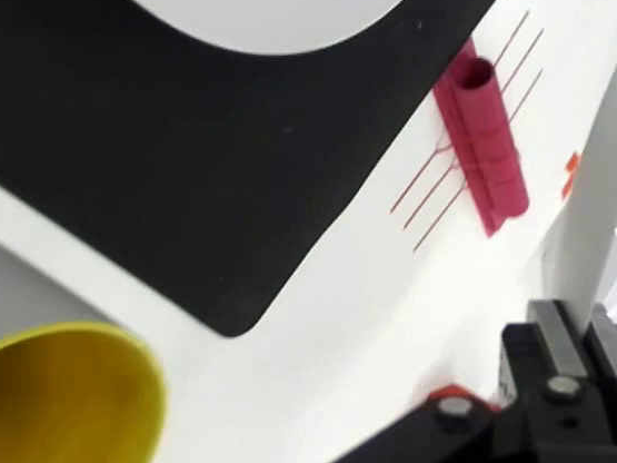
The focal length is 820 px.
Measured from the camera, is the spot at pixel (362, 285) farther than the spot at pixel (489, 198)? True or false?
Answer:
False
How much extra depth does the pink roll at (489, 138) have over the spot at pixel (265, 72) in cm?
Answer:
14.9 cm
What depth does the camera see the spot at pixel (598, 354) at in cm?
Answer:
13.8 cm
From this vantage point, how far off is the spot at pixel (277, 131) in cm?
Answer:
37.6 cm
